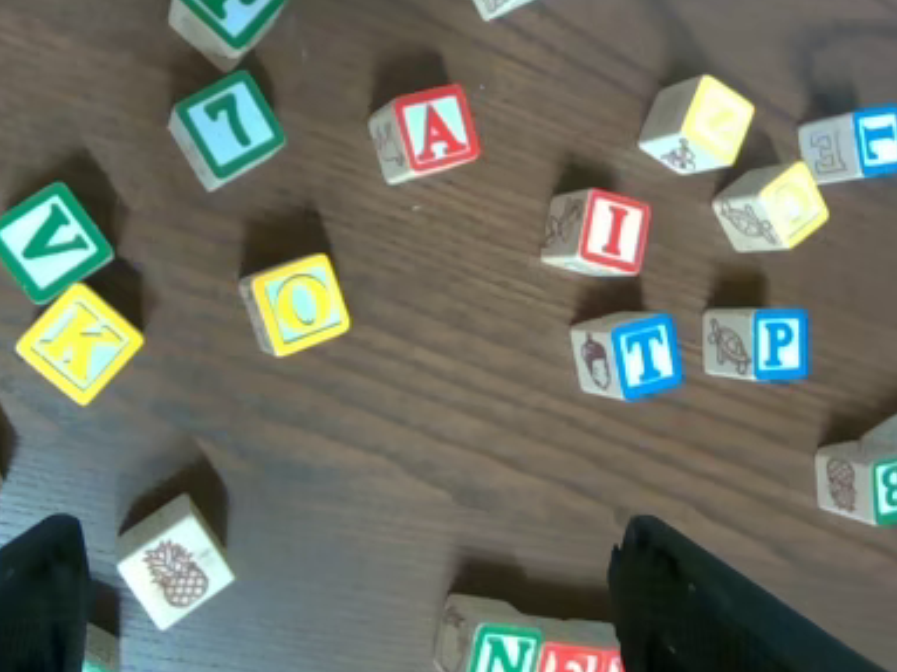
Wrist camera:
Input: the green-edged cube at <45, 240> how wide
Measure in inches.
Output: I'd put it at 1.2 inches.
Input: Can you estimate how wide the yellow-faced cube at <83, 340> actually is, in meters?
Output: Somewhere near 0.030 meters.
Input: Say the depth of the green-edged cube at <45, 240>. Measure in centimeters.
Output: Roughly 24.6 centimeters.
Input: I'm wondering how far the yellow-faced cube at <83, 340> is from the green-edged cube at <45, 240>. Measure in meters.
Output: That's roughly 0.035 meters.
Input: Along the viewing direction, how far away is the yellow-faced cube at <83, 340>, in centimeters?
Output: That's 24.9 centimeters.
